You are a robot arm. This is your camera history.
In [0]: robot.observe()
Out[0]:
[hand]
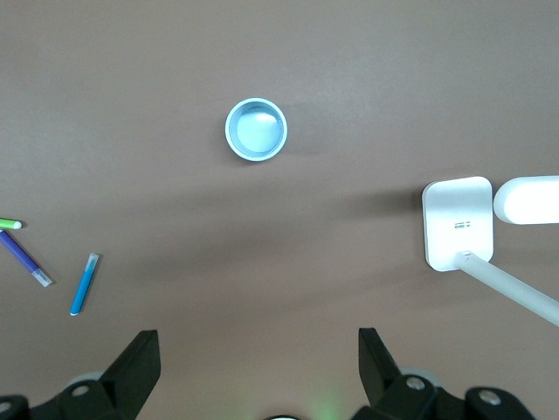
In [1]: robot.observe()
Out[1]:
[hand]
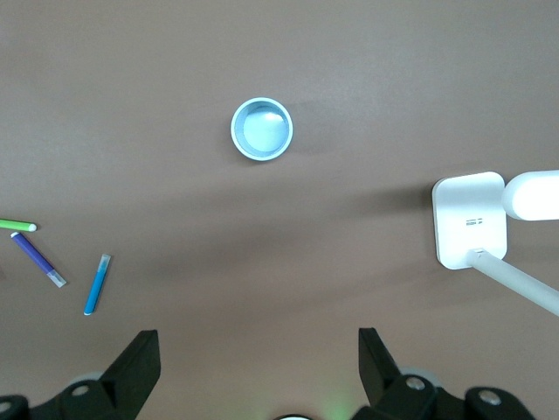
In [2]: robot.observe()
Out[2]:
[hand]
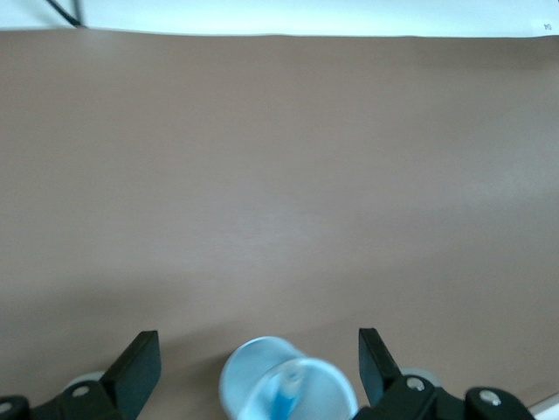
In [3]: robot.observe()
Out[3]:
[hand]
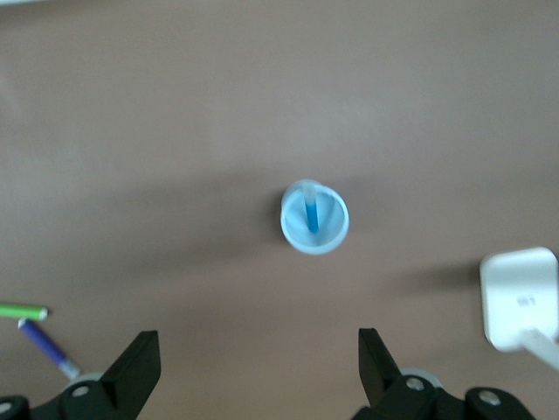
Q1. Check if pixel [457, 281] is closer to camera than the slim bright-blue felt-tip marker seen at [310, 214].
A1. No

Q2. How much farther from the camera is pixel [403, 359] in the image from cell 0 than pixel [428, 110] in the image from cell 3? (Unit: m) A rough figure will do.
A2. 0.16 meters

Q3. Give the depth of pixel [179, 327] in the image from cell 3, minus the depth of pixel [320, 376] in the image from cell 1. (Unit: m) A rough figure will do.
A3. -0.11 meters

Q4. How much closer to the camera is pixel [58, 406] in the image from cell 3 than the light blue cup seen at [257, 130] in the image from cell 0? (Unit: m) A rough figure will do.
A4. 0.48 meters

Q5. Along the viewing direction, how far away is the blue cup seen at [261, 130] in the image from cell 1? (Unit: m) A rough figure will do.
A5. Approx. 0.58 meters

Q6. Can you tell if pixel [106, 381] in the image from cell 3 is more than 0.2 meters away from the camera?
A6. No

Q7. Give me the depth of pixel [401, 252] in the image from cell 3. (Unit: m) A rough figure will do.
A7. Approx. 0.56 meters

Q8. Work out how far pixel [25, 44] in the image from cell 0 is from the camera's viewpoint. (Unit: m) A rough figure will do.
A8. Approx. 0.56 meters

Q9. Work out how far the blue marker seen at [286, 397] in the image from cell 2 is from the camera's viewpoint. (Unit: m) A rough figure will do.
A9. Approx. 0.24 meters

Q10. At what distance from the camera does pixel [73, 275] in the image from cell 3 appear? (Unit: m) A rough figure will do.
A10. Approx. 0.56 meters

